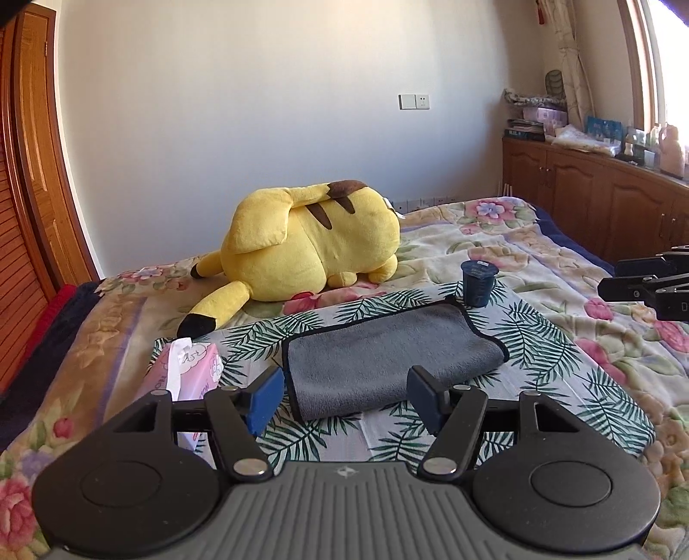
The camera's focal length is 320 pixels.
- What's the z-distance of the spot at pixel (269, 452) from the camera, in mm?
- 316 millimetres
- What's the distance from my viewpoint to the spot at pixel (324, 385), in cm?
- 39.2 centimetres
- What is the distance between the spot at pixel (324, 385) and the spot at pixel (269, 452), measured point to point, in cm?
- 11.2 centimetres
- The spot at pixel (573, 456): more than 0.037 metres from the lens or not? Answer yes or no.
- yes
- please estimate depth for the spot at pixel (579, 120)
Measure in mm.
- 1167 millimetres
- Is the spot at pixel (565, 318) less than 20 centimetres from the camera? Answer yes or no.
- no
